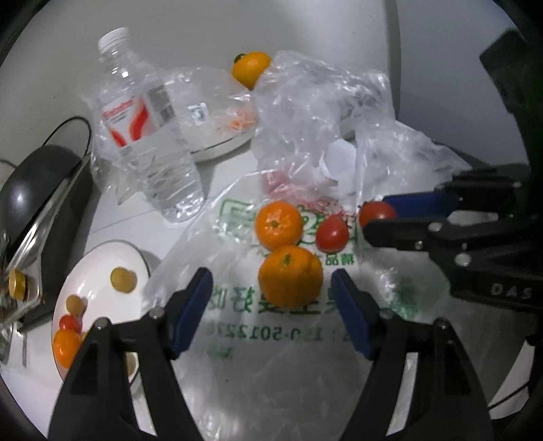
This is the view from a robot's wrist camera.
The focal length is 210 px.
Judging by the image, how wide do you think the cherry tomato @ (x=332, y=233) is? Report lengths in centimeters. 2.8 cm or so.
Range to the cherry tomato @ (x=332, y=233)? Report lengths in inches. About 6.2 in from the camera.
